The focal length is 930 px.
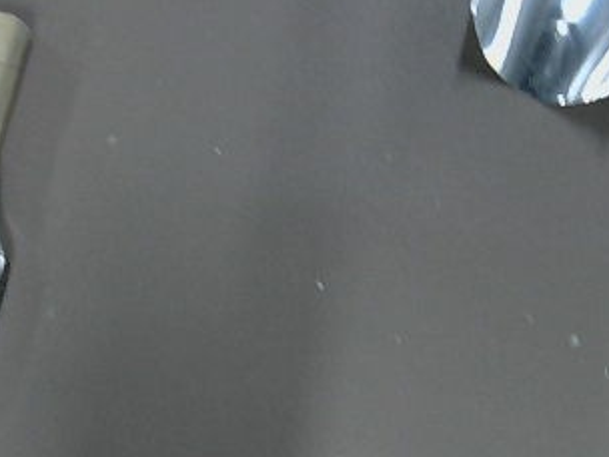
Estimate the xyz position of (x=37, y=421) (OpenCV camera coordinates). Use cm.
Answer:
(-10.7, 7.8, 37.5)

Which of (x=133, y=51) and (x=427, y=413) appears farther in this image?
(x=133, y=51)

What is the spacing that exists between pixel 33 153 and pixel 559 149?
215mm

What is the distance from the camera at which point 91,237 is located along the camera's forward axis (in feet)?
1.25

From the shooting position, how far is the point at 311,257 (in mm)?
375

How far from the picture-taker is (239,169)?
381 mm

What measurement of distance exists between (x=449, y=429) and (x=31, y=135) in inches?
8.21

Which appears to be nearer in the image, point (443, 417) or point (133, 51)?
point (443, 417)

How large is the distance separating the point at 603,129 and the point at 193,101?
0.17 m

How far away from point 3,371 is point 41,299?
0.03 meters

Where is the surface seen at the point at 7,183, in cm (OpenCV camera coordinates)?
(-12.2, -1.8, 38.7)

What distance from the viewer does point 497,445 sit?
360 millimetres

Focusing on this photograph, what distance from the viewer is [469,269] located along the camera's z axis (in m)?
0.37

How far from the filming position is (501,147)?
1.228 feet

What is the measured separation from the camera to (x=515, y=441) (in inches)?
14.16

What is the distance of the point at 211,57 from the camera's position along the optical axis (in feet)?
1.27

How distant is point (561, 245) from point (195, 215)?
0.15 meters

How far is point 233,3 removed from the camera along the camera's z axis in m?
0.39

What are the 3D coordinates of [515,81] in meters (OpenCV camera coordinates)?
(0.084, -0.059, 0.369)

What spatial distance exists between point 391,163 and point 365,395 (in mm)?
94
